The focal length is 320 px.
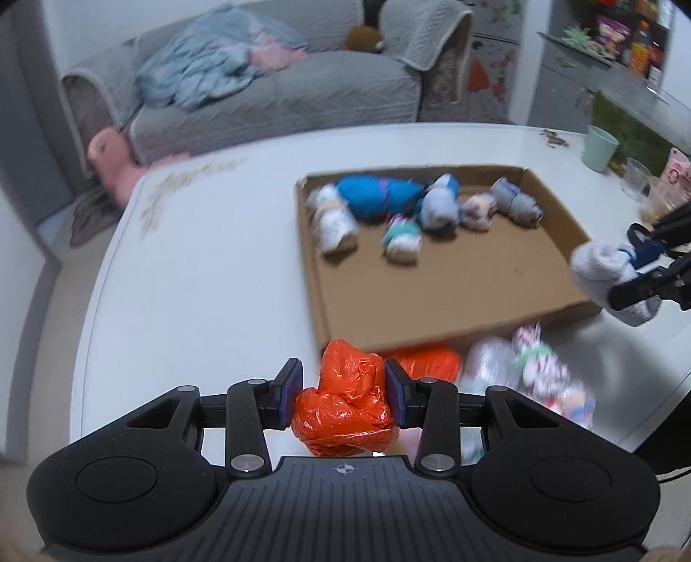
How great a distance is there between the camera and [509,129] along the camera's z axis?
554mm

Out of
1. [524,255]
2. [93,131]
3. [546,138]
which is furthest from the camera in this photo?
[93,131]

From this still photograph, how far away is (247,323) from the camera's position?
292 millimetres

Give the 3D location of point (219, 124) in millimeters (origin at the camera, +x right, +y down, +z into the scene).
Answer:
(-426, -596, 949)

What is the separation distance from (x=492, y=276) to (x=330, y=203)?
182 mm

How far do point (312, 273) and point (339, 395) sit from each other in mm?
151

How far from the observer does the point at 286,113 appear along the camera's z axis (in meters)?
0.993

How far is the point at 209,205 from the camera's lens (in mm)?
404

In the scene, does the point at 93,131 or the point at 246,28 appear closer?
the point at 93,131

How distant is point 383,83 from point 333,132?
70.2 centimetres

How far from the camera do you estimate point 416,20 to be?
0.863m

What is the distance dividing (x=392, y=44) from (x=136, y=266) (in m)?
1.338

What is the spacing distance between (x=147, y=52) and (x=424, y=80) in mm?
1226

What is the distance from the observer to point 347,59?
109.8 centimetres

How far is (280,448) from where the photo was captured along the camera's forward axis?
22.0cm

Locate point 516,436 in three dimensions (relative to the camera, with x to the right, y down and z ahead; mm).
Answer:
(42, 33, 66)

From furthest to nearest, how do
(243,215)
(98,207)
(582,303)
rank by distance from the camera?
(98,207) > (243,215) > (582,303)

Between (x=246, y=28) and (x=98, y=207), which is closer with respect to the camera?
(x=246, y=28)

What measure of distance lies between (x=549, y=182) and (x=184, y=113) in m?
1.089

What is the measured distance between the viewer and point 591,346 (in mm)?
261

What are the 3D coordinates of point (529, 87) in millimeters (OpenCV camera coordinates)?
(916, -1045, 1176)

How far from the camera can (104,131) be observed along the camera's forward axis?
2.467ft

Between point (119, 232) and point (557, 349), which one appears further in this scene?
point (119, 232)
